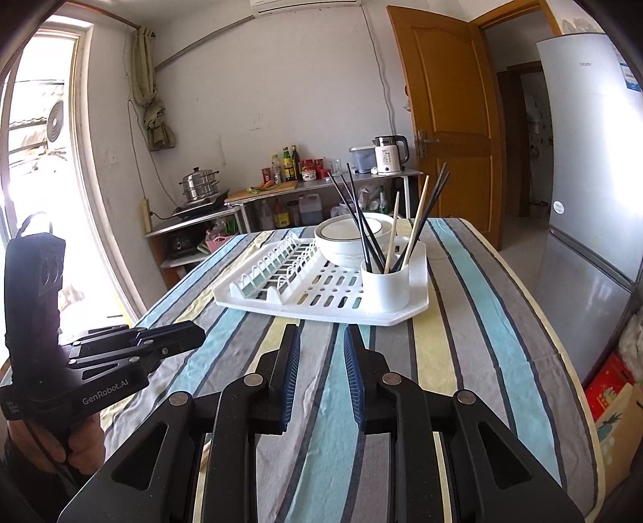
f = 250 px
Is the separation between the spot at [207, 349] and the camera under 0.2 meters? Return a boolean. False
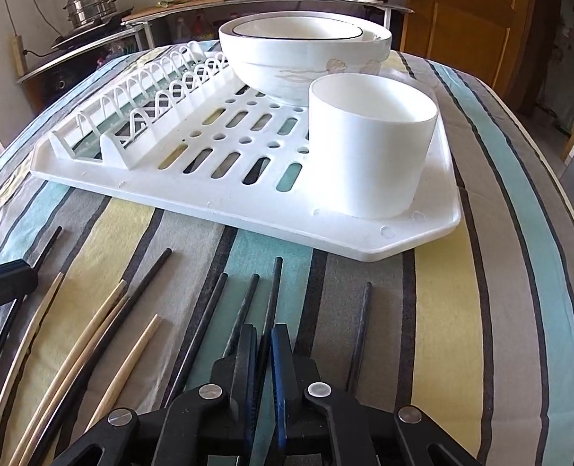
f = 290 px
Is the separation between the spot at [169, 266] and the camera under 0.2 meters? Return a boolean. True
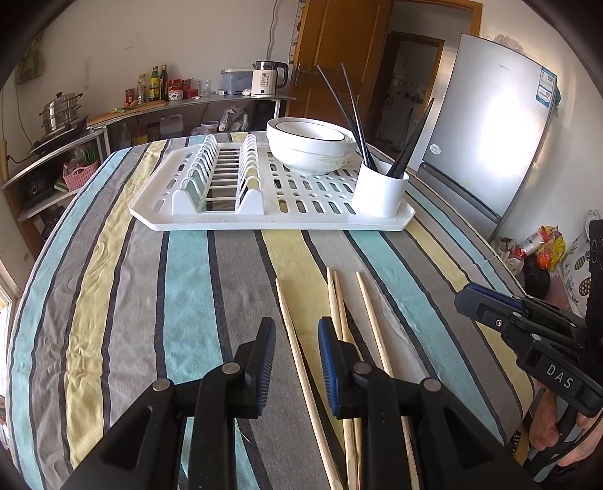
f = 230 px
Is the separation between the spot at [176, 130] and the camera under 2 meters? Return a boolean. True
